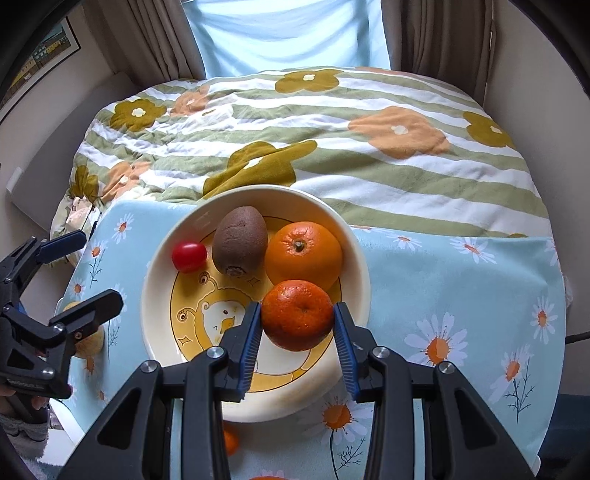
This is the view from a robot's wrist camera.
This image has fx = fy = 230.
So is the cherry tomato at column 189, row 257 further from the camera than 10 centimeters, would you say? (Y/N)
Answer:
Y.
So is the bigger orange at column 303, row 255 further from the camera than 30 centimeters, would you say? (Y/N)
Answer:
N.
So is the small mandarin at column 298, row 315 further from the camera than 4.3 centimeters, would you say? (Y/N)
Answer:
Y.
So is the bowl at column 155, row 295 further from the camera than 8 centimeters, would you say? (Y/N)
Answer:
Y.
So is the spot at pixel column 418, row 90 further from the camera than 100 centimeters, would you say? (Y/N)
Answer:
N.
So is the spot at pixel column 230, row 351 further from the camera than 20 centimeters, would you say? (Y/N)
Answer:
N.
